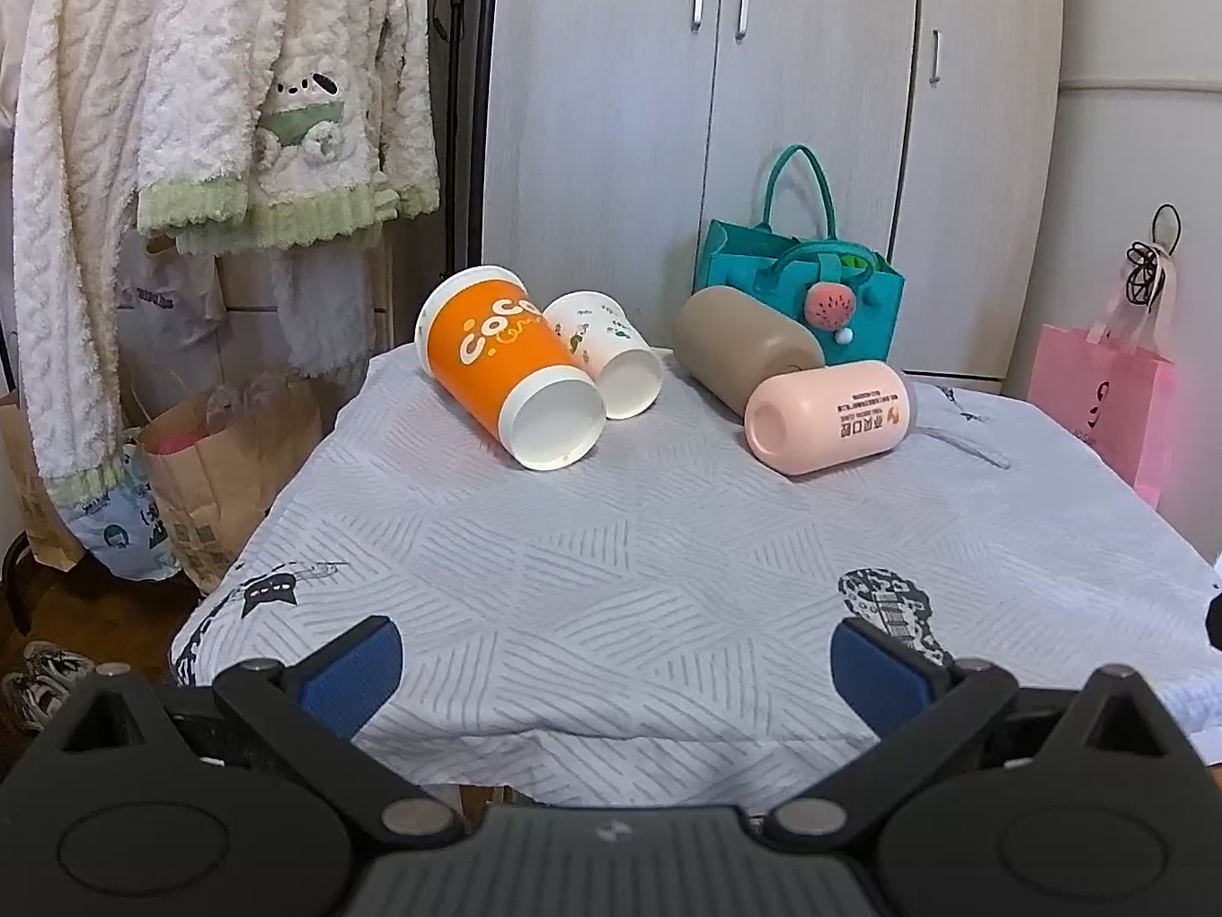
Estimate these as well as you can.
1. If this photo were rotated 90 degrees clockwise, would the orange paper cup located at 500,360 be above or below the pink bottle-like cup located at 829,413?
Above
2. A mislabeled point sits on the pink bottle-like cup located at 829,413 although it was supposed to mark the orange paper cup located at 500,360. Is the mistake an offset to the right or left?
Right
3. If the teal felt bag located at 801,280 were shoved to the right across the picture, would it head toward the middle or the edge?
The edge
